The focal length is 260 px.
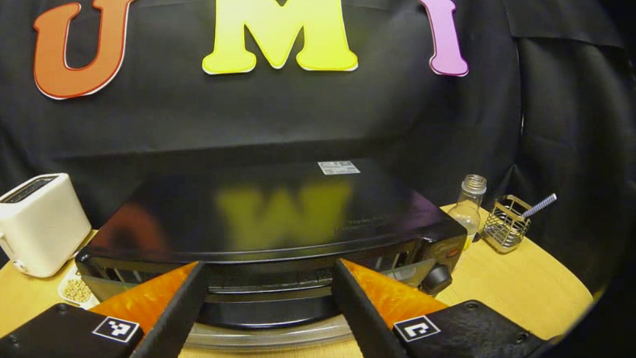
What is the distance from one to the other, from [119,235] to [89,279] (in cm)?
5.2

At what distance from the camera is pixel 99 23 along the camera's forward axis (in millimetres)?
295

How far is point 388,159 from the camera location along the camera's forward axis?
0.617 m

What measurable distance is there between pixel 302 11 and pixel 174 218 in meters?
0.521

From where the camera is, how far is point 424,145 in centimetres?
63.9

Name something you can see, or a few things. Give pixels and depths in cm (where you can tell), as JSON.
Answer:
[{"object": "knob", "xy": [435, 277], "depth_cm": 19.7}, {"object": "white toaster", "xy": [38, 225]}, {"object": "glass bottle", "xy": [467, 207]}, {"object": "electric oven", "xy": [275, 220], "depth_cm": 20.7}, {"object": "wire basket", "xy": [505, 225]}]

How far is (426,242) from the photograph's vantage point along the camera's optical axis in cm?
18.5

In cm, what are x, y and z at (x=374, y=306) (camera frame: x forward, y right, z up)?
(9.8, 2.7, -6.3)

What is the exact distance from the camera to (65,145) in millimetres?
355

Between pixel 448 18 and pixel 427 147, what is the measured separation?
1.395 feet

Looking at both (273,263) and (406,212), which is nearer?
(273,263)

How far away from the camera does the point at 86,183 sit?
1.322ft

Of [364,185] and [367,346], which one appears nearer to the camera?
[367,346]

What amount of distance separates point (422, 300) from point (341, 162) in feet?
0.898

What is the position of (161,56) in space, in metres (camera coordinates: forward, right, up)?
(0.387, -0.302, 0.274)

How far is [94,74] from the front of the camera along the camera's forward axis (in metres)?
0.339

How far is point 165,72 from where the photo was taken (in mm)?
403

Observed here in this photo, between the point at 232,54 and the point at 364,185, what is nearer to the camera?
the point at 364,185
